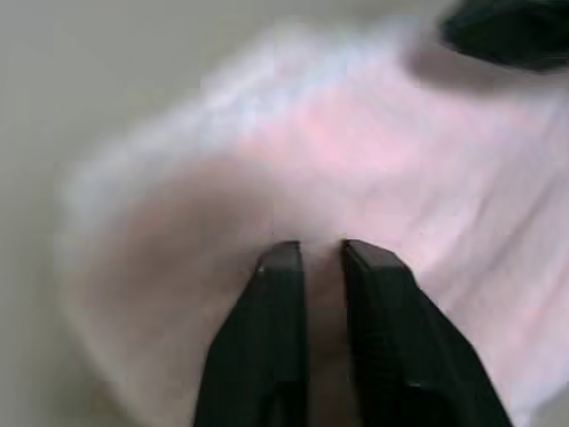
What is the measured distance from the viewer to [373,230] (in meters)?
0.110

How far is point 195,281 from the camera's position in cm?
9.3

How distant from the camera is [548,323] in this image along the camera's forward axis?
10.6 cm

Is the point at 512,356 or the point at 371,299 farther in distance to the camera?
the point at 512,356

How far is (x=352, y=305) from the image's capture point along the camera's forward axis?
0.084 meters

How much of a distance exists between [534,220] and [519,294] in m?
0.025

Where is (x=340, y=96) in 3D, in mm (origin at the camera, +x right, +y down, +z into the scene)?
(16, -33, 127)

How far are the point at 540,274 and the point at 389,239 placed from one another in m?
0.040

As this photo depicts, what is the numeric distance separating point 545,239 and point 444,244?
2.9 cm

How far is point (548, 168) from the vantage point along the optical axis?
0.445ft

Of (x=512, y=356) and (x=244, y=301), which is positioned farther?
(x=512, y=356)

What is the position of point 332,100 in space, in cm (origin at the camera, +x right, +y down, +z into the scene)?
(1.3, -3.1, 12.6)

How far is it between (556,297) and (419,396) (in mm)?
70

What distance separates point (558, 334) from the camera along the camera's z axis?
105 millimetres

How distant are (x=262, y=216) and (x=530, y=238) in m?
0.072

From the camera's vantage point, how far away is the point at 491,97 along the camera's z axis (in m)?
0.147

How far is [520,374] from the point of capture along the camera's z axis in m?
0.099

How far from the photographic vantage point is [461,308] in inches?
4.16

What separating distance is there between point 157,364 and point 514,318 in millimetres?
81

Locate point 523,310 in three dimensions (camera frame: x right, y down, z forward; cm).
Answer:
(5.6, 2.3, 10.7)
